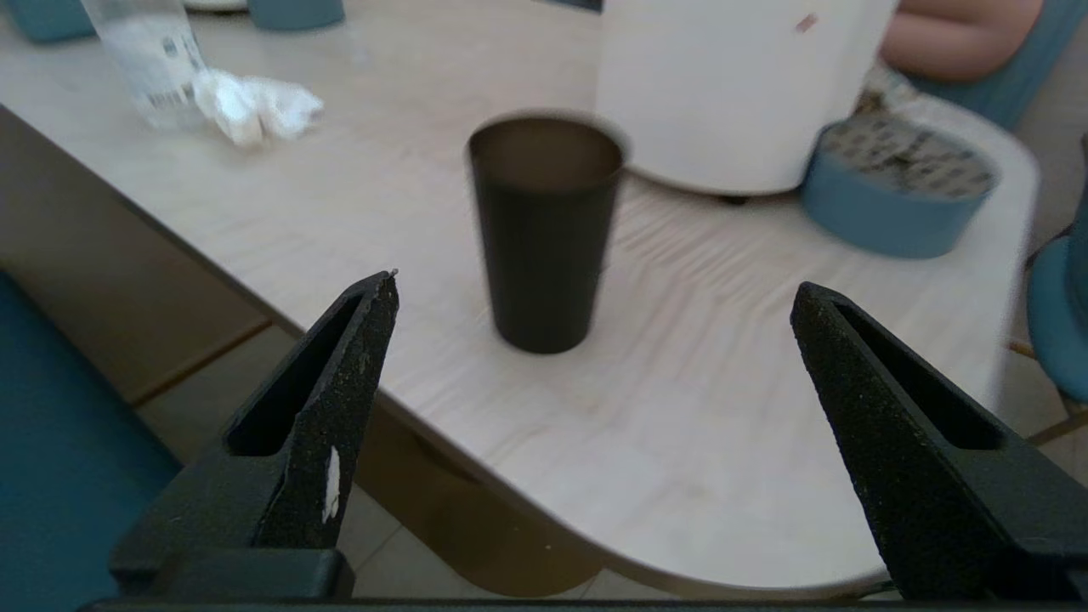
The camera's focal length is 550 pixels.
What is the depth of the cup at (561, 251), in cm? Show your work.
True size ~ 13.0 cm
Endpoints: (539, 112), (576, 344)
Size in pixels = sqrt((576 - 539)**2 + (344 - 112)**2) = 235 px
Depth = focal length * true size / size in pixels = 550 * 13.0 / 235 = 30.4 cm
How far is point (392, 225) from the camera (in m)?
0.424
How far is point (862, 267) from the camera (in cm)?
39.4
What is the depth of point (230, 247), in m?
0.399
